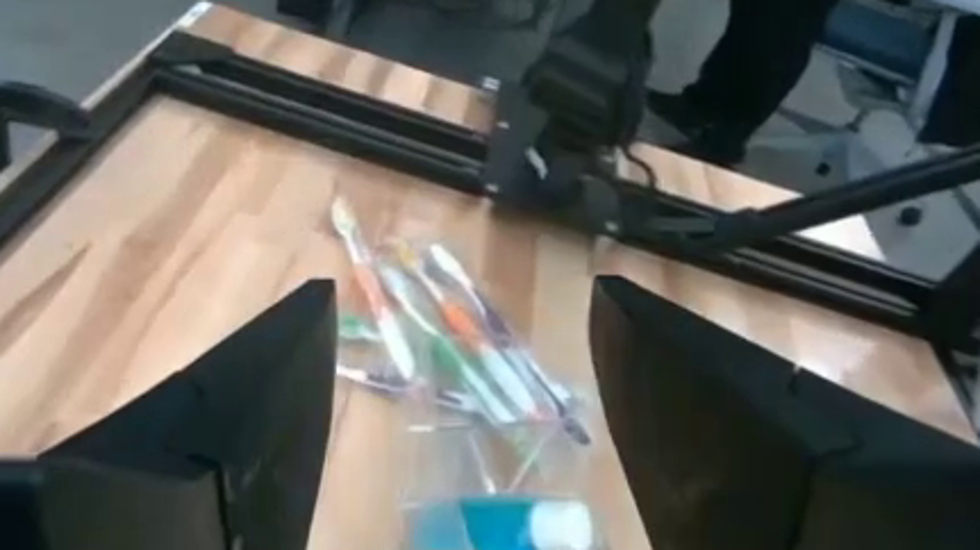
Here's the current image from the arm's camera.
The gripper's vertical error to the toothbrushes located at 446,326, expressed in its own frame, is 8.6 inches down.
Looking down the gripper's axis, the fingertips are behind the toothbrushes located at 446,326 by 13.9 inches.
